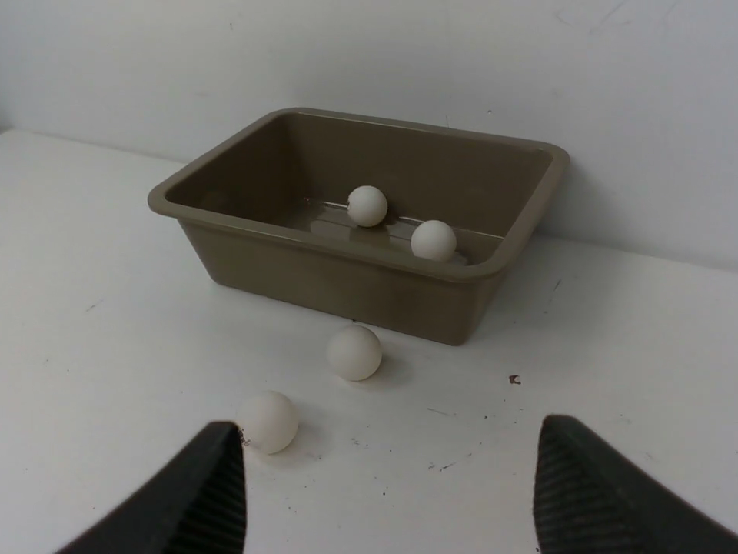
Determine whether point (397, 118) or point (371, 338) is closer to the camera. Point (371, 338).
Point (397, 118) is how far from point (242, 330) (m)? 0.269 m.
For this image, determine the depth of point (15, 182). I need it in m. 0.832 m.
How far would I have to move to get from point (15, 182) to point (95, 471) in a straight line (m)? 0.501 m.
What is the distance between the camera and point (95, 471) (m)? 0.462 m.
